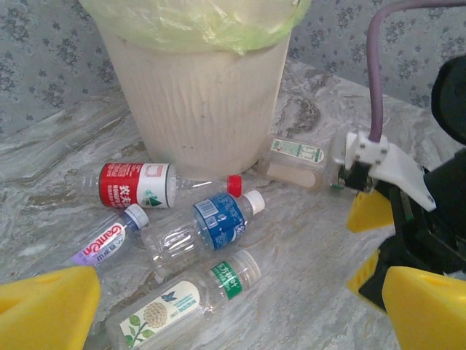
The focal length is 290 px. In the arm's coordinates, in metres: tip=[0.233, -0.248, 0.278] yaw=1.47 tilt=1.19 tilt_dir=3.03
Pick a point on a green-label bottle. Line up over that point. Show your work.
Green-label bottle: pixel (181, 299)
Going straight down, the gripper lands: below the picture
Offset right in the picture: about -0.056 m
Offset up in the picture: about 0.065 m
Picture right, in the arm's axes = (cos(yaw), sin(yaw)) = (cos(1.47), sin(1.47)) = (0.101, 0.995)
Picture up, in the arm's axes = (-sin(yaw), cos(yaw)) = (-0.995, 0.101)
Move = offset right * picture right + offset up * picture up = -0.056 * (0.101, 0.995) + 0.065 * (-0.995, 0.101) = (-0.070, -0.049) m
Target = tip + move = (0.233, -0.248) + (-0.070, -0.049) = (0.163, -0.297) m
Distance to move = sqrt((-0.070)^2 + (-0.049)^2) = 0.085 m
Already lined up (within 0.02 m)? 0.085 >= 0.02, so no
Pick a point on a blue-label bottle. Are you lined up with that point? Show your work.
Blue-label bottle: pixel (211, 222)
Going straight down, the gripper lands: below the picture
Offset right in the picture: about -0.032 m
Offset up in the picture: about 0.153 m
Picture right, in the arm's axes = (cos(yaw), sin(yaw)) = (cos(1.47), sin(1.47)) = (0.101, 0.995)
Picture up, in the arm's axes = (-sin(yaw), cos(yaw)) = (-0.995, 0.101)
Move = offset right * picture right + offset up * picture up = -0.032 * (0.101, 0.995) + 0.153 * (-0.995, 0.101) = (-0.155, -0.016) m
Target = tip + move = (0.233, -0.248) + (-0.155, -0.016) = (0.078, -0.264) m
Distance to move = sqrt((-0.155)^2 + (-0.016)^2) = 0.156 m
Lined up (within 0.02 m)? 0.156 >= 0.02, so no
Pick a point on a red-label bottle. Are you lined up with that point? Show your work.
Red-label bottle: pixel (138, 184)
Going straight down, the gripper lands: below the picture
Offset right in the picture: about -0.132 m
Offset up in the picture: about 0.210 m
Picture right, in the arm's axes = (cos(yaw), sin(yaw)) = (cos(1.47), sin(1.47)) = (0.101, 0.995)
Picture up, in the arm's axes = (-sin(yaw), cos(yaw)) = (-0.995, 0.101)
Move = offset right * picture right + offset up * picture up = -0.132 * (0.101, 0.995) + 0.210 * (-0.995, 0.101) = (-0.222, -0.110) m
Target = tip + move = (0.233, -0.248) + (-0.222, -0.110) = (0.011, -0.358) m
Distance to move = sqrt((-0.222)^2 + (-0.110)^2) = 0.248 m
Lined up (within 0.02 m)? 0.248 >= 0.02, so no
